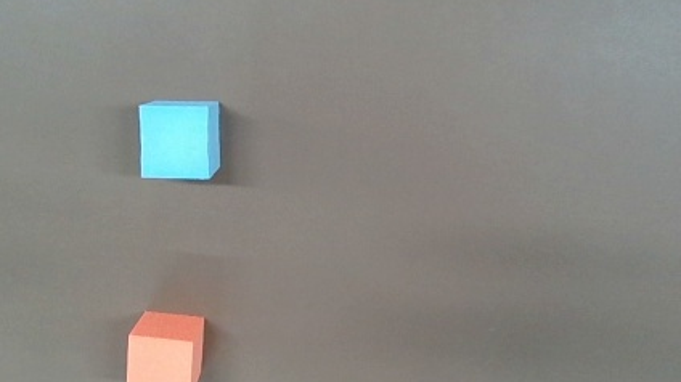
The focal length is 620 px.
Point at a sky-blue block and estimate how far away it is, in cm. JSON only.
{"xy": [180, 132], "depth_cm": 52.3}
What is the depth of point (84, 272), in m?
0.616
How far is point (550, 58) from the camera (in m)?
0.573
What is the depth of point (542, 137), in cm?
59.1
